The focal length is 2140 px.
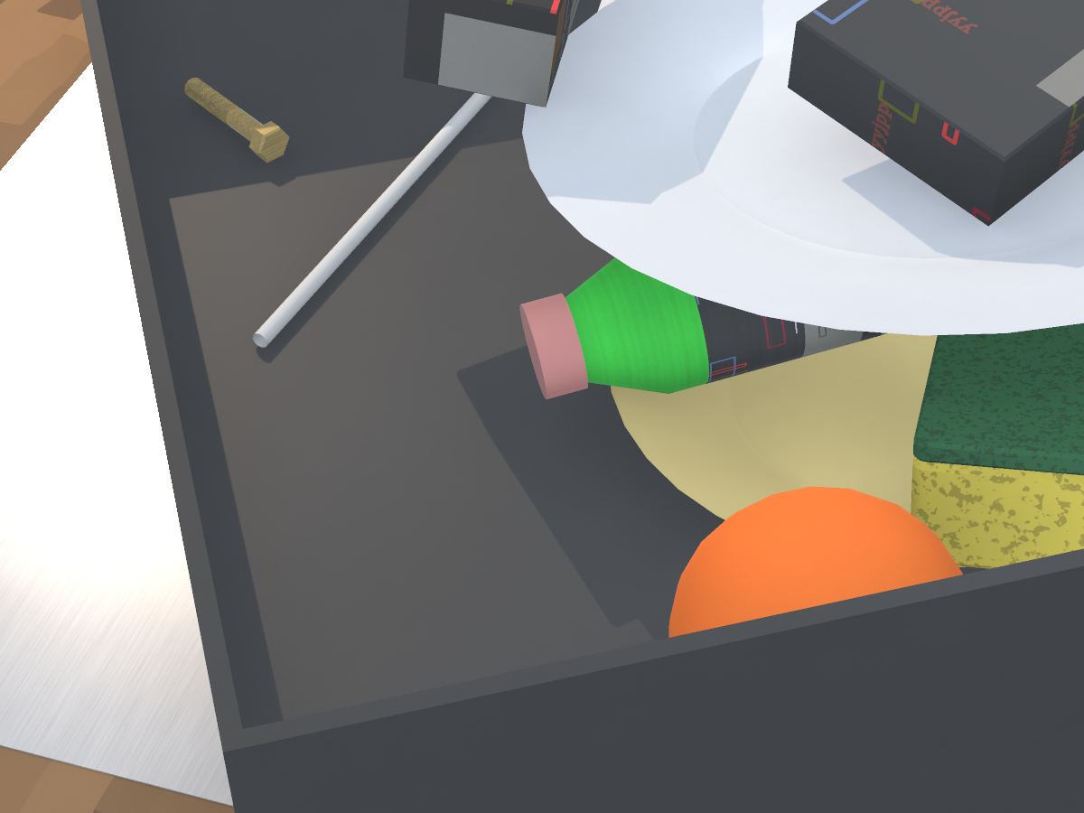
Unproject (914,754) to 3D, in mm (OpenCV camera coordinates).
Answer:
(74, 69, 426)

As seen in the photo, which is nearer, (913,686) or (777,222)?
(913,686)

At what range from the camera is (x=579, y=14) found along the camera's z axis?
84.8 centimetres

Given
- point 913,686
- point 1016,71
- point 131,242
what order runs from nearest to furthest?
point 913,686
point 131,242
point 1016,71

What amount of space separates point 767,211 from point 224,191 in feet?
0.742

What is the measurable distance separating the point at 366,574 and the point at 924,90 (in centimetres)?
21.4

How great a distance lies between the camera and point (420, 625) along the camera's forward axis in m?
0.614

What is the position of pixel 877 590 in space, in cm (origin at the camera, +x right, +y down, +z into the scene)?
(8.0, 4.4, 51.2)

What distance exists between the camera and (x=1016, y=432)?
0.559 metres

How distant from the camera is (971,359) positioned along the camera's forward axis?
0.596 metres

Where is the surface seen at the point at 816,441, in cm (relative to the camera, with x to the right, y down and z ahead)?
(8.5, 1.1, 66.0)

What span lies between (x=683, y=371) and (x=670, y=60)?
0.391 feet

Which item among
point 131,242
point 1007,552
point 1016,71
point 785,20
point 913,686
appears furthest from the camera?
point 785,20

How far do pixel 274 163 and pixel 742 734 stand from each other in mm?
423

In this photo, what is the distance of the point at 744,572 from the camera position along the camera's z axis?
52.2 cm

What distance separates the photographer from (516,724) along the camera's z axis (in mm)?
387

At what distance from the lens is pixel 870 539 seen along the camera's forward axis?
0.521m

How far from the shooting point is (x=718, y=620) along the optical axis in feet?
1.712

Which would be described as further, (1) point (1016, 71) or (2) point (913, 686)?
(1) point (1016, 71)

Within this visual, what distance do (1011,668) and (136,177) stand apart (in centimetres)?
45.1

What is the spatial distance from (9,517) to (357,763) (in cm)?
30.1

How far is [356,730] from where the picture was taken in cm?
37.7

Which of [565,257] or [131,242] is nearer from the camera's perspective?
[131,242]
